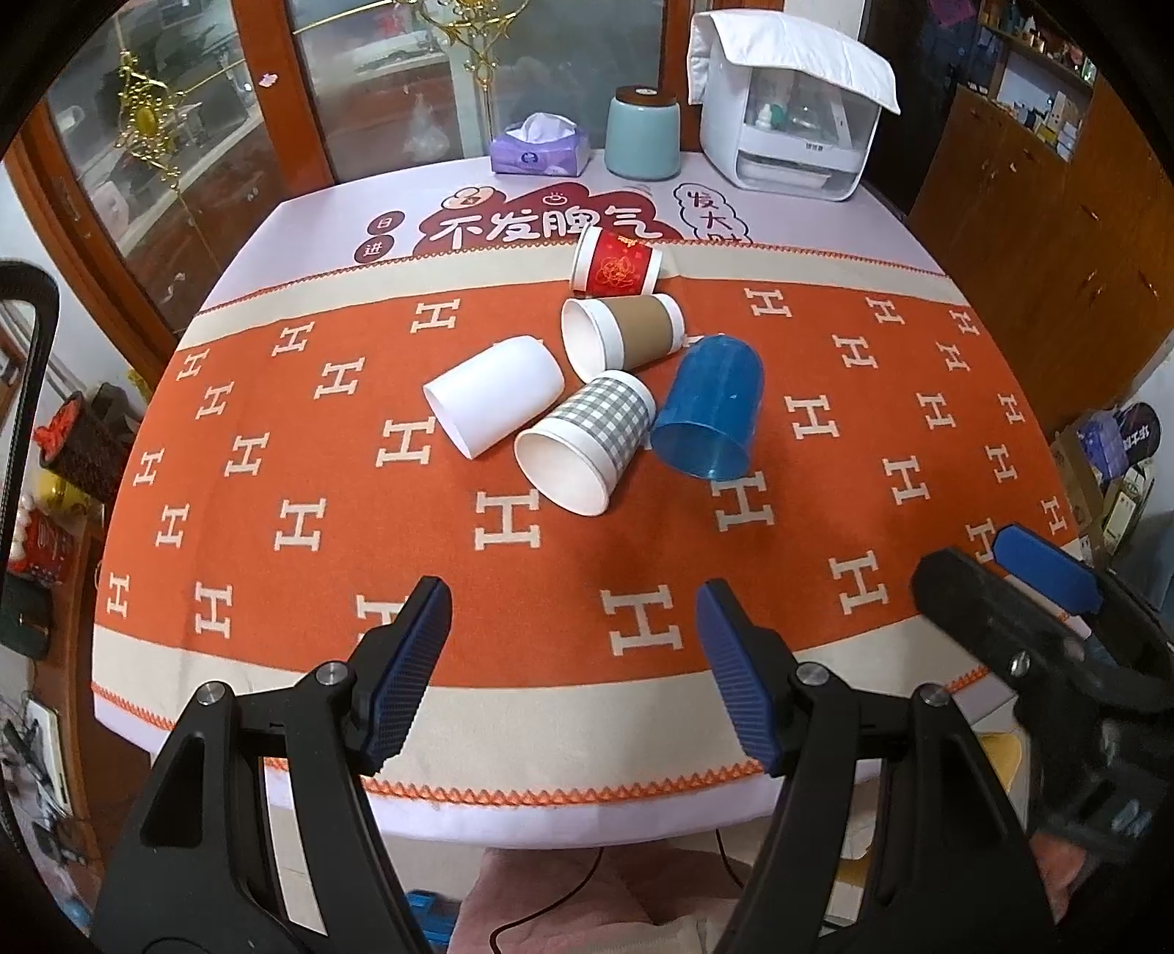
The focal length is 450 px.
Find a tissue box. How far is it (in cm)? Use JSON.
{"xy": [540, 151], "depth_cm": 57.4}
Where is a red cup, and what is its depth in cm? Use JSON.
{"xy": [617, 265], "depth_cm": 40.6}
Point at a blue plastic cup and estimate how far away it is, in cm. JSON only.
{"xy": [709, 412], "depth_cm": 30.8}
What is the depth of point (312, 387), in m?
0.404
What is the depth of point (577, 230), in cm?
52.8
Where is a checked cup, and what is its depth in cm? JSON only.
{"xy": [588, 441], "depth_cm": 28.9}
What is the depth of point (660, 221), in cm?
54.2
